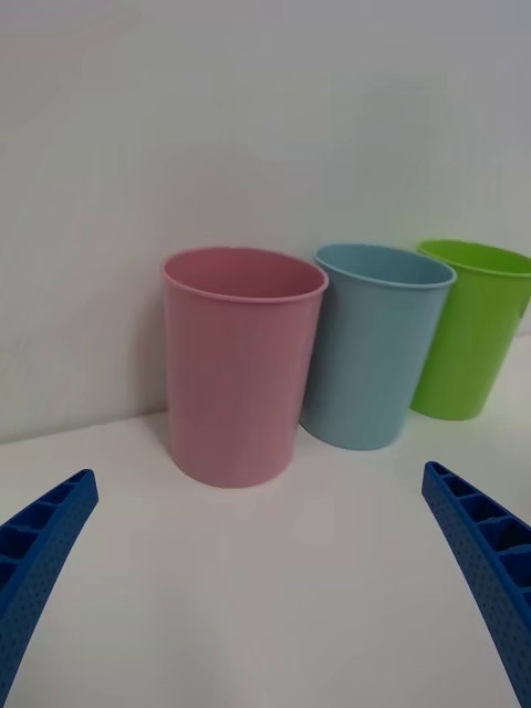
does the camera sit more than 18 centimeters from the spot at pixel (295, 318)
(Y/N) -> Y
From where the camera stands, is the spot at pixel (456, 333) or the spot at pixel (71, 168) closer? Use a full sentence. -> When the spot at pixel (456, 333) and the spot at pixel (71, 168) are compared by distance to the camera, the closer is the spot at pixel (71, 168).
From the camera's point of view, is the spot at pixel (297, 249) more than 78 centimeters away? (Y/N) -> N
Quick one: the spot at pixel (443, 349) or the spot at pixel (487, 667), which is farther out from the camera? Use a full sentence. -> Comparing how far the spot at pixel (487, 667) and the spot at pixel (443, 349) are from the camera, the farther is the spot at pixel (443, 349).
